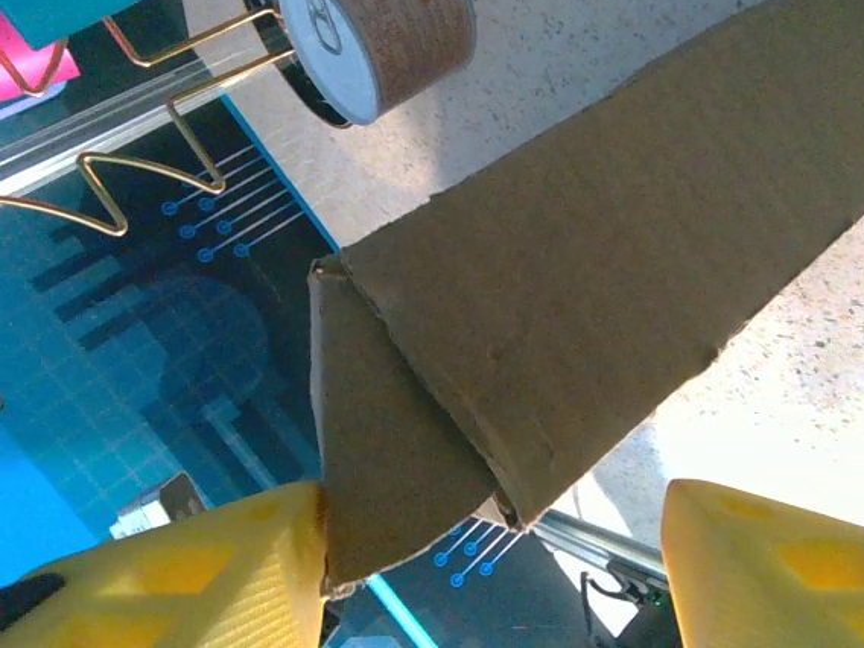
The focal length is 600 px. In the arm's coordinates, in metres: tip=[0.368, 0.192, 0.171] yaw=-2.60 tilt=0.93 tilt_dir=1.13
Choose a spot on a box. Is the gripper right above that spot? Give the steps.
Box: at (508, 327)
Spot straight below the gripper: (523, 486)
Gap right in the picture ≈ -0.017 m
Gap up in the picture ≈ 0.014 m
Picture right, in the arm's axes = (cos(yaw), sin(yaw)) = (cos(-2.60), sin(-2.60)) = (-0.857, -0.516)
Picture up, in the arm's axes = (-sin(yaw), cos(yaw)) = (0.516, -0.857)
Move = gap right * picture right + gap up * picture up = -0.017 * (-0.857, -0.516) + 0.014 * (0.516, -0.857) = (0.022, -0.003) m
New position = tip + move = (0.368, 0.192) + (0.022, -0.003) = (0.390, 0.189) m
Distance to move = sqrt(0.022^2 + (-0.003)^2) = 0.022 m
Lined up (within 0.02 m)? 0.022 >= 0.02, so no
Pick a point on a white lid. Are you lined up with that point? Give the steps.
White lid: at (326, 40)
Spot straight below the gripper: (523, 486)
Gap right in the picture ≈ -0.229 m
Gap up in the picture ≈ -0.056 m, after correcting for the viewing angle (in raw pixels, the point is above the landing spot)
Picture right, in the arm's axes = (cos(yaw), sin(yaw)) = (cos(-2.60), sin(-2.60)) = (-0.857, -0.516)
Picture up, in the arm's axes = (-sin(yaw), cos(yaw)) = (0.516, -0.857)
Move = gap right * picture right + gap up * picture up = -0.229 * (-0.857, -0.516) + (-0.056) * (0.516, -0.857) = (0.167, 0.166) m
New position = tip + move = (0.368, 0.192) + (0.167, 0.166) = (0.535, 0.358) m
Distance to move = sqrt(0.167^2 + 0.166^2) = 0.235 m
Lined up (within 0.02 m)? 0.235 >= 0.02, so no
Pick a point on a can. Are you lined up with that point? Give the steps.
Can: at (381, 23)
Spot straight below the gripper: (523, 486)
Gap right in the picture ≈ -0.196 m
Gap up in the picture ≈ -0.040 m, after correcting for the viewing angle (in raw pixels, the point is above the landing spot)
Picture right, in the arm's axes = (cos(yaw), sin(yaw)) = (cos(-2.60), sin(-2.60)) = (-0.857, -0.516)
Picture up, in the arm's axes = (-sin(yaw), cos(yaw)) = (0.516, -0.857)
Move = gap right * picture right + gap up * picture up = -0.196 * (-0.857, -0.516) + (-0.040) * (0.516, -0.857) = (0.147, 0.135) m
New position = tip + move = (0.368, 0.192) + (0.147, 0.135) = (0.515, 0.327) m
Distance to move = sqrt(0.147^2 + 0.135^2) = 0.200 m
Lined up (within 0.02 m)? 0.200 >= 0.02, so no
